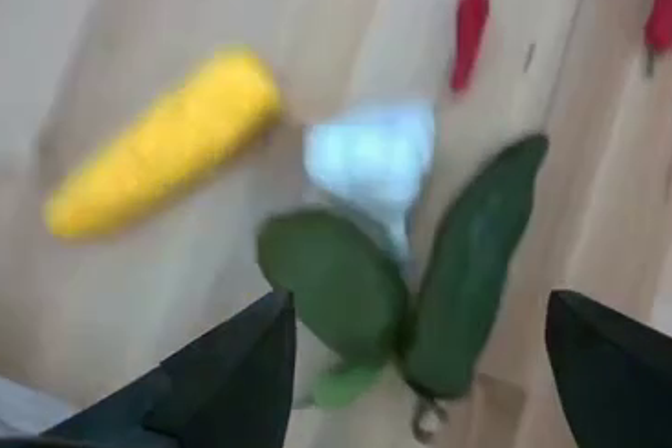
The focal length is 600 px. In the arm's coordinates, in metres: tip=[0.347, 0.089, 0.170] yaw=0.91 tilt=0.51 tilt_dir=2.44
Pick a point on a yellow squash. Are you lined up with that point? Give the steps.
Yellow squash: at (163, 145)
Spot straight below the gripper: (385, 318)
Error right in the image ≈ -0.095 m
Error up in the image ≈ 0.073 m
Image right, in the arm's axes = (cos(yaw), sin(yaw)) = (cos(0.91), sin(0.91)) = (0.614, 0.790)
Image up, in the arm's axes = (-sin(yaw), cos(yaw)) = (-0.790, 0.614)
Move = error right × image right + error up × image up = -0.095 × (0.614, 0.790) + 0.073 × (-0.790, 0.614) = (-0.116, -0.030) m
Goal = tip + move = (0.347, 0.089) + (-0.116, -0.030) = (0.231, 0.059) m
Length of the move = √((-0.116)² + (-0.030)²) = 0.120 m
Lined up (within 0.02 m)? 0.120 ≥ 0.02, so no
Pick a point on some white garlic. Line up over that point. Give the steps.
White garlic: at (372, 160)
Spot straight below the gripper: (385, 318)
Error right in the image ≈ -0.006 m
Error up in the image ≈ 0.063 m
Image right, in the arm's axes = (cos(yaw), sin(yaw)) = (cos(0.91), sin(0.91)) = (0.614, 0.790)
Image up, in the arm's axes = (-sin(yaw), cos(yaw)) = (-0.790, 0.614)
Move = error right × image right + error up × image up = -0.006 × (0.614, 0.790) + 0.063 × (-0.790, 0.614) = (-0.053, 0.034) m
Goal = tip + move = (0.347, 0.089) + (-0.053, 0.034) = (0.294, 0.123) m
Length of the move = √((-0.053)² + 0.034²) = 0.063 m
Lined up already (within 0.02 m)? 0.063 ≥ 0.02, so no
